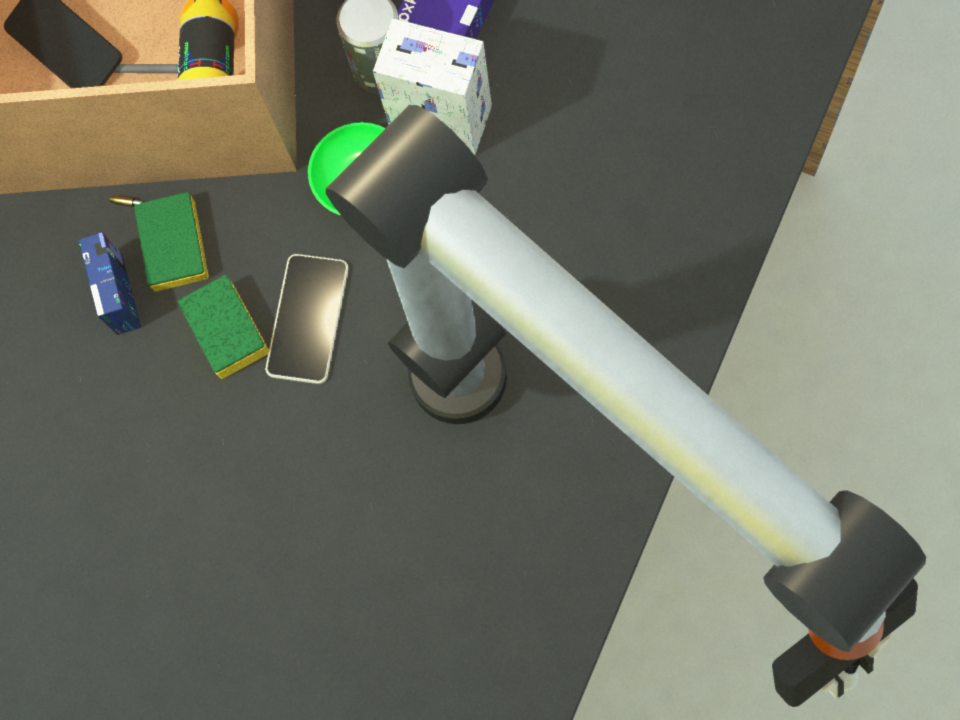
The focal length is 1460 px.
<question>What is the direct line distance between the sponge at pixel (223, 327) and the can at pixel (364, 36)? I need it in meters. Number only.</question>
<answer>0.34</answer>
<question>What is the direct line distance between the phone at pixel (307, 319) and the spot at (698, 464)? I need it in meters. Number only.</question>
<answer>0.67</answer>
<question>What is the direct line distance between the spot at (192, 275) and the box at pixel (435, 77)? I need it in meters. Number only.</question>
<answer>0.35</answer>
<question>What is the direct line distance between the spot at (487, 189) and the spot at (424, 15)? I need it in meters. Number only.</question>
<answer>0.21</answer>
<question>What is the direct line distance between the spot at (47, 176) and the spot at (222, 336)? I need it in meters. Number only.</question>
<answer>0.28</answer>
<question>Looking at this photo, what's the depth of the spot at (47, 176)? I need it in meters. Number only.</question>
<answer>1.62</answer>
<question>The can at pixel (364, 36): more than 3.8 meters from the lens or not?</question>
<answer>No.</answer>
